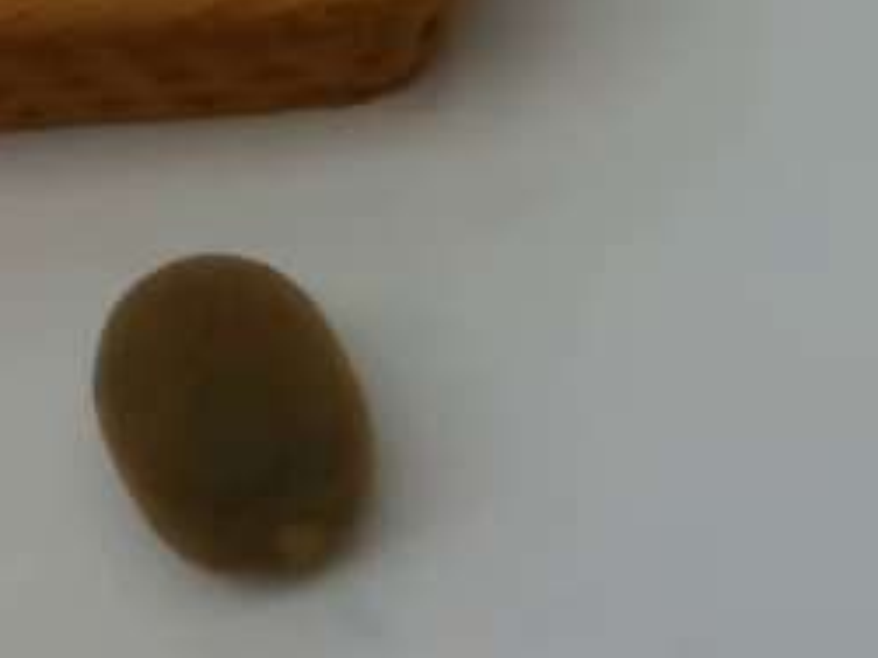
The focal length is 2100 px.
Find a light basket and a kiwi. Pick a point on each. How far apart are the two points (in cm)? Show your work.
Light basket: pixel (71, 40), depth ~ 50.3 cm
Kiwi: pixel (232, 414), depth ~ 43.2 cm
Gap across the image ~ 9.8 cm
Depth gap = 50.3 - 43.2 = 7.1 cm
Total distance = sqrt(gap across the image**2 + depth gap**2) = sqrt(9.8**2 + 7.1**2) = 12.1 cm
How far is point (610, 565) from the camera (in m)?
0.446
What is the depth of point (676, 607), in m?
0.437
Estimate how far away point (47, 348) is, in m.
0.504
